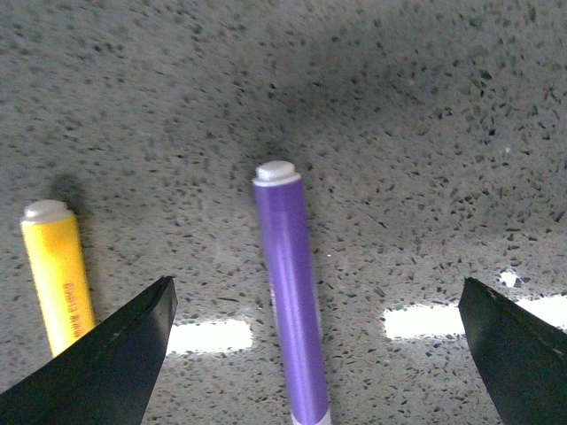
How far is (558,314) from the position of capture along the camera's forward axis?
12.6cm

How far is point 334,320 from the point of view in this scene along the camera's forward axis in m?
0.14

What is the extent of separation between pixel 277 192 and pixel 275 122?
0.03 meters

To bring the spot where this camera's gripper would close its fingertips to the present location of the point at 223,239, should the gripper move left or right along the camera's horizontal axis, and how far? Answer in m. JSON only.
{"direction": "left", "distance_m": 0.031}

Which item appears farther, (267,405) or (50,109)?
(267,405)

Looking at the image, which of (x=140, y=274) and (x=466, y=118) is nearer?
(x=466, y=118)

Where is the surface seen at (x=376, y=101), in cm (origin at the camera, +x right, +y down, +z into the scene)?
(3.1, -3.9, 11.7)

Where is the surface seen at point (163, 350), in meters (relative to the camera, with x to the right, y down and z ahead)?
(-0.031, 0.035, 0.092)

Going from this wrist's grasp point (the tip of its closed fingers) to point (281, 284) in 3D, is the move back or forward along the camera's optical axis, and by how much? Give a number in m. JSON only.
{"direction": "forward", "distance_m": 0.022}

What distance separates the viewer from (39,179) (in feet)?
0.45

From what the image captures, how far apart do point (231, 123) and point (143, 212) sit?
0.05 metres

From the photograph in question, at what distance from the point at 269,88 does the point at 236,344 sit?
99 millimetres

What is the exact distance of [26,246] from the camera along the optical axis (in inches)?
5.69

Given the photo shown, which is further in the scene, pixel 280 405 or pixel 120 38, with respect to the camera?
pixel 280 405

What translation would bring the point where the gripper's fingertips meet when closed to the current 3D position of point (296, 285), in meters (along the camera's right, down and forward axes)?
(-0.004, 0.002, 0.021)

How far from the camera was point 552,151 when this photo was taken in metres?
0.12

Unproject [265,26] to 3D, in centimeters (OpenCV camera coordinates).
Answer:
(-0.6, -6.3, 11.5)

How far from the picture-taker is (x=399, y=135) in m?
0.12

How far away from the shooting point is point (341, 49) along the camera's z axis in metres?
0.11

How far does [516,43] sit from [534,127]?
0.088ft

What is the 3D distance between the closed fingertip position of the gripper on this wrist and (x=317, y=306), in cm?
3.5

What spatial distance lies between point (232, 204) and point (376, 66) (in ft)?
0.22

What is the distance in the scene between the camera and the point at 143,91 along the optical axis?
12.4 centimetres

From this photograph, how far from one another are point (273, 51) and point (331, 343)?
4.31 inches

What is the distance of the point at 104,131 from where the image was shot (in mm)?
129
